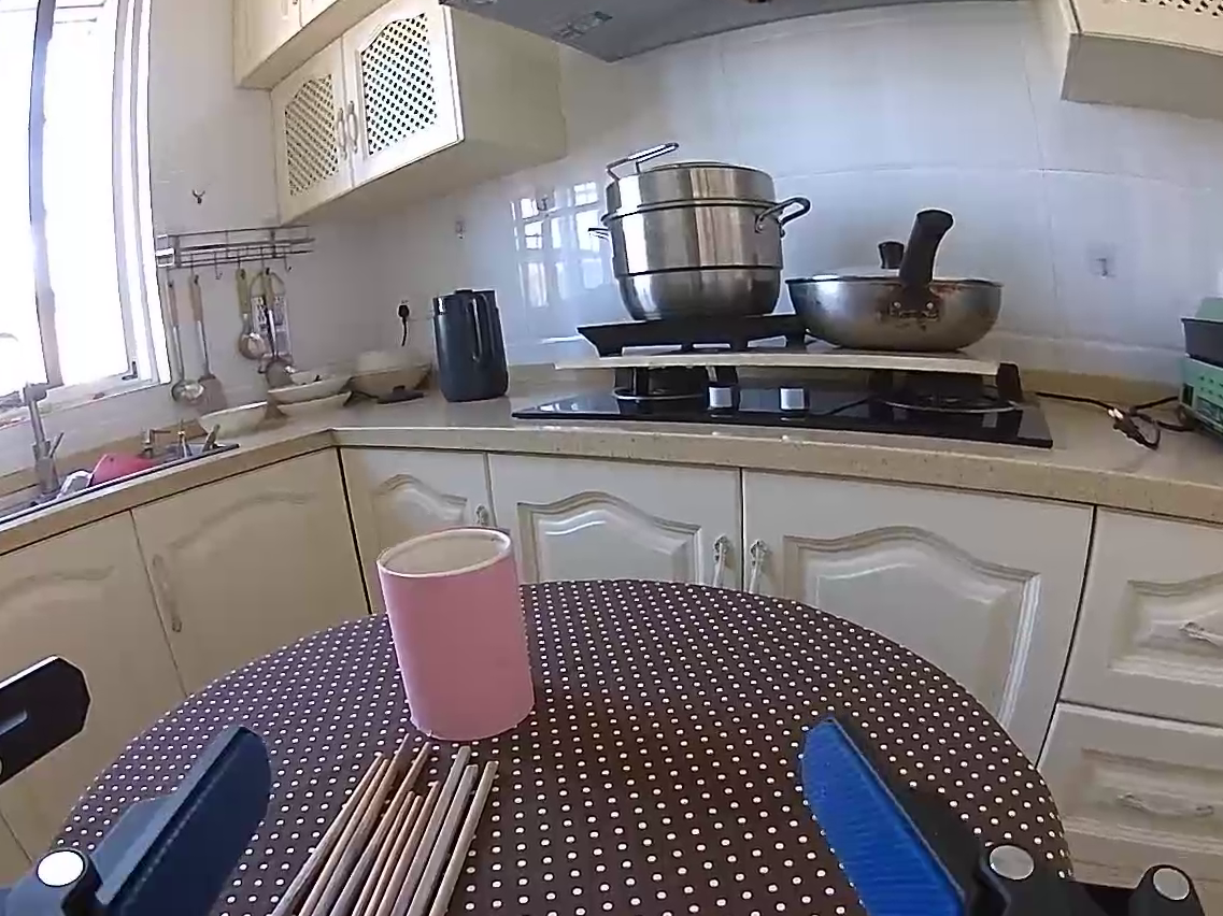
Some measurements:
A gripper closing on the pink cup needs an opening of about 0.08 m.
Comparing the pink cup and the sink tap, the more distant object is the sink tap.
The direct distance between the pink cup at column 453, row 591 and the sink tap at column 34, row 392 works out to 1.31 m.
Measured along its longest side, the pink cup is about 0.14 m.
